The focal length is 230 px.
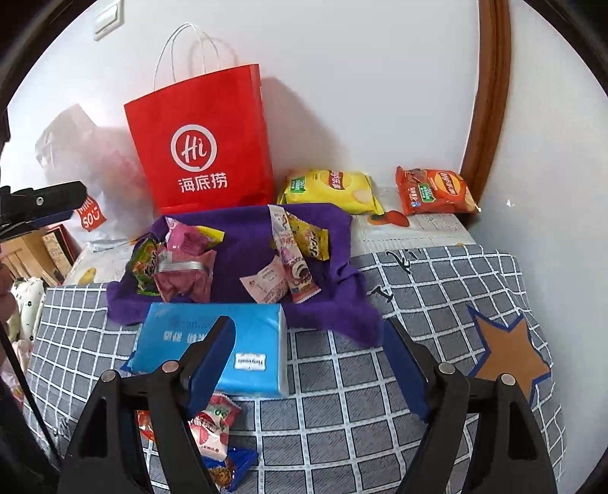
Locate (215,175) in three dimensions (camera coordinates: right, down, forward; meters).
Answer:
(-0.153, -0.137, 0.348)

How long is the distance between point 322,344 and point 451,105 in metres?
0.527

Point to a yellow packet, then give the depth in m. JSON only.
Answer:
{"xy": [312, 239], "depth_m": 0.321}

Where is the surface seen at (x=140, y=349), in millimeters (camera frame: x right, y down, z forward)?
(-169, 91, 178)

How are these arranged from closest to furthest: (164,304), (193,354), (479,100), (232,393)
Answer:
1. (193,354)
2. (232,393)
3. (164,304)
4. (479,100)

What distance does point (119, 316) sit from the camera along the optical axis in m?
0.240

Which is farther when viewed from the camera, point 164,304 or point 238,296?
point 238,296

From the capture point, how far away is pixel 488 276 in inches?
11.82

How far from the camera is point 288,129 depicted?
15.93 inches

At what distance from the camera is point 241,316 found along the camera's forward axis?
0.682 feet

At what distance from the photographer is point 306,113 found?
1.260ft

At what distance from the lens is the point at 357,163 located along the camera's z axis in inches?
18.23

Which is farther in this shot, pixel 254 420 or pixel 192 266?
pixel 192 266

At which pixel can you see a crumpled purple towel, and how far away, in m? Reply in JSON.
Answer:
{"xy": [243, 236], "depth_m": 0.379}

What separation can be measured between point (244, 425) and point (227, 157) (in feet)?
1.179

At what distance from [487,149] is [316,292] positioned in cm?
49.9

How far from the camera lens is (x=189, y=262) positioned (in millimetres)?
252

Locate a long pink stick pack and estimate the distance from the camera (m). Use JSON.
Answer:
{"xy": [291, 255], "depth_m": 0.282}

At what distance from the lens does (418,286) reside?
0.293 meters

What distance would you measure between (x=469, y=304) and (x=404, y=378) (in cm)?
26.6

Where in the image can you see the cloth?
(243, 274)
